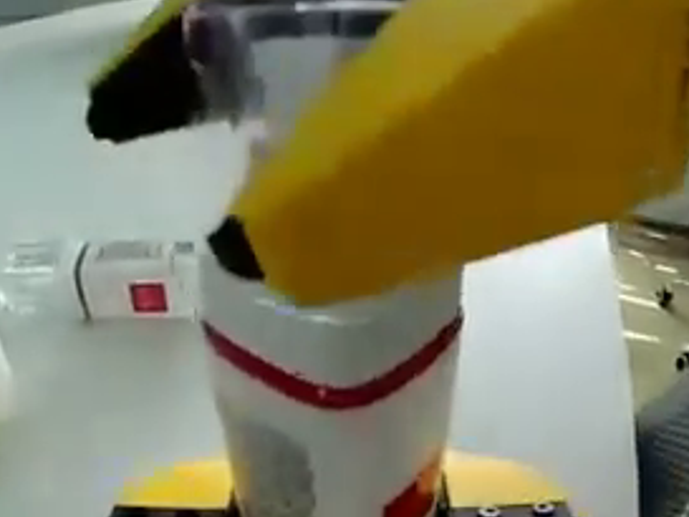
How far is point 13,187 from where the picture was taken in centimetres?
30.7

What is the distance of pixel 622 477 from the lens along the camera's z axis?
160 millimetres

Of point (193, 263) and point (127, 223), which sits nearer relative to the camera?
point (193, 263)

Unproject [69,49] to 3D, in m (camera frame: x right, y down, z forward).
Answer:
(-0.420, -0.310, 0.684)

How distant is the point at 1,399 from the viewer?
0.509ft

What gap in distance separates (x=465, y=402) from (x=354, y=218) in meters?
0.171

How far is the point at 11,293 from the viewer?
0.673 ft

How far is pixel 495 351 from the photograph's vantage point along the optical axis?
0.217m

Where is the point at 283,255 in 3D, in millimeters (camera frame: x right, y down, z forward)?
(-4, 0, 37)

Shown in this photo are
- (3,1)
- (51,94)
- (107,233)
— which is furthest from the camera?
(3,1)

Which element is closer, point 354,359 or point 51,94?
point 354,359

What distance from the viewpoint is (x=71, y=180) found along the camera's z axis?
0.321m

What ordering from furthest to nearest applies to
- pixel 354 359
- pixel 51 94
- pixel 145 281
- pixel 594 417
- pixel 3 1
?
pixel 3 1 > pixel 51 94 > pixel 145 281 > pixel 594 417 > pixel 354 359

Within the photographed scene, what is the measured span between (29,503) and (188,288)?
0.354 ft

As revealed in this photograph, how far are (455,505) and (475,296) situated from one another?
0.553ft

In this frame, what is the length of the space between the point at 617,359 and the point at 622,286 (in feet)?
5.211

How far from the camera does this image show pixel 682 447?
163 millimetres

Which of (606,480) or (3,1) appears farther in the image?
(3,1)

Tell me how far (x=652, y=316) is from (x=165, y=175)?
157.7 centimetres

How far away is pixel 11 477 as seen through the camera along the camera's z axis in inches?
5.54

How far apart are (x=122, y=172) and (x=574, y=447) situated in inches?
12.29

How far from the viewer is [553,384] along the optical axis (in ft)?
0.659

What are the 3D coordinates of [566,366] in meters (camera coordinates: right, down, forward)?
(0.094, 0.048, 0.210)
